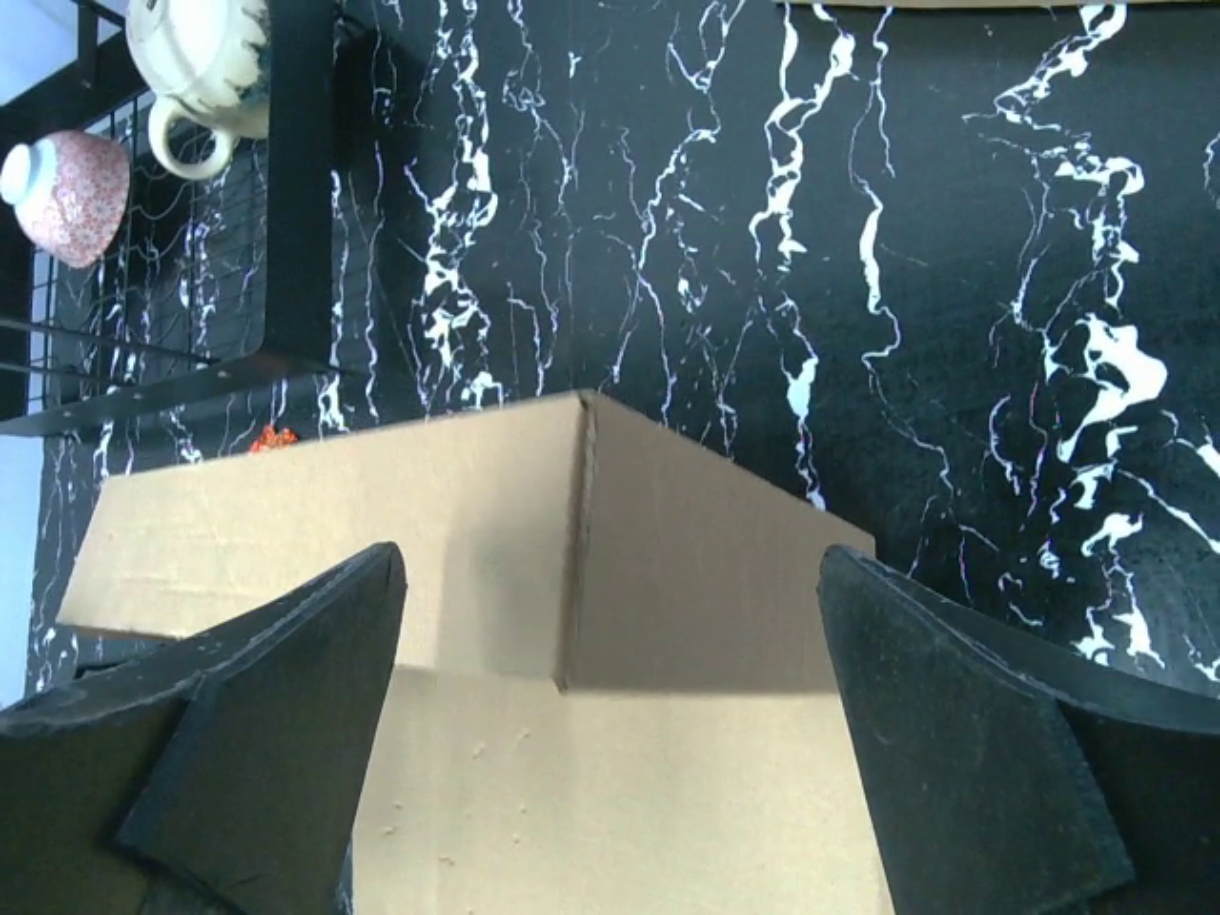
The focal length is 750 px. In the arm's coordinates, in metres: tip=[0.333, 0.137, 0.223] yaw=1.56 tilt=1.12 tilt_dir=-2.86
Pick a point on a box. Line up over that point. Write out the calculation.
Box: pixel (612, 734)
Spot straight below the gripper: (647, 565)
Offset right in the image: about -0.117 m
Offset up in the image: about -0.074 m
Image right, in the arm's axes = (cos(yaw), sin(yaw)) = (cos(1.56), sin(1.56)) = (0.011, 1.000)
Image up, in the arm's axes = (-sin(yaw), cos(yaw)) = (-1.000, 0.011)
Move = offset right * image right + offset up * image up = -0.117 * (0.011, 1.000) + (-0.074) * (-1.000, 0.011) = (0.073, -0.118) m
Target = tip + move = (0.333, 0.137) + (0.073, -0.118) = (0.406, 0.019) m
Distance to move = sqrt(0.073^2 + (-0.118)^2) = 0.139 m
Already lined up (within 0.02 m)? 0.139 >= 0.02, so no
